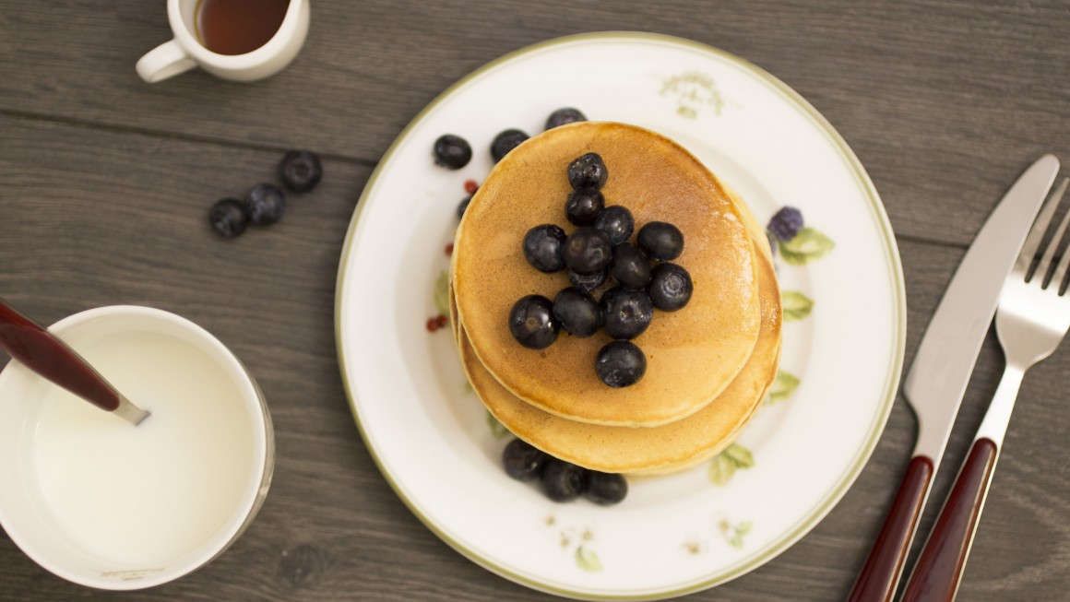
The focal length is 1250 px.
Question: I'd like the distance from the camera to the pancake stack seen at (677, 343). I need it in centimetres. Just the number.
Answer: 42.7

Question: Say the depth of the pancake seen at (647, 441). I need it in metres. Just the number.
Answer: 0.440

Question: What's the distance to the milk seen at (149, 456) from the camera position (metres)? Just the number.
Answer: 0.428

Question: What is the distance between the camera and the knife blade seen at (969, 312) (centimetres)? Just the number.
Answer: 48.0

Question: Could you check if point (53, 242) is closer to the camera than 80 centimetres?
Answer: yes

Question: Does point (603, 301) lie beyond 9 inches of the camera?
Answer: yes

